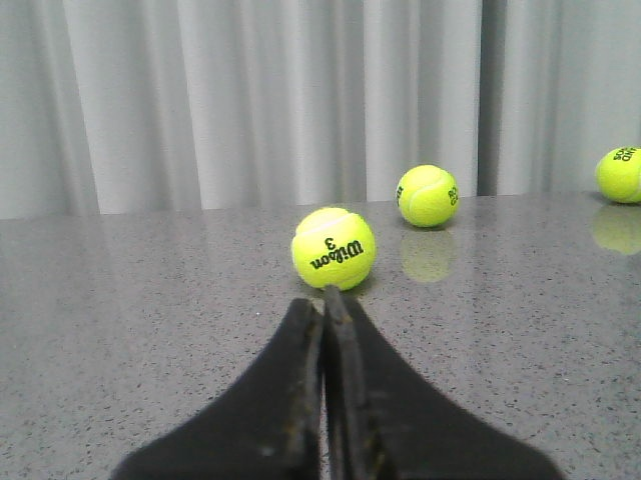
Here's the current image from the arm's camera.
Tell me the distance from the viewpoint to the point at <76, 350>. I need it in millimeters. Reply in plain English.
Around 342 mm.

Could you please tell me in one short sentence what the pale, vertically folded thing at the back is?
It looks like a light grey curtain.

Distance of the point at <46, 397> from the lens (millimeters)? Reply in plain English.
Depth: 291 mm.

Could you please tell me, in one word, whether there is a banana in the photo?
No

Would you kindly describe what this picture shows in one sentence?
Three yellow-green tennis balls sit on a speckled grey surface in front of a pale curtain, with a dark gripper reaching in from the bottom.

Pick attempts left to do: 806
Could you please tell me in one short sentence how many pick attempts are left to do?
There are 806 pick attempts left to do.

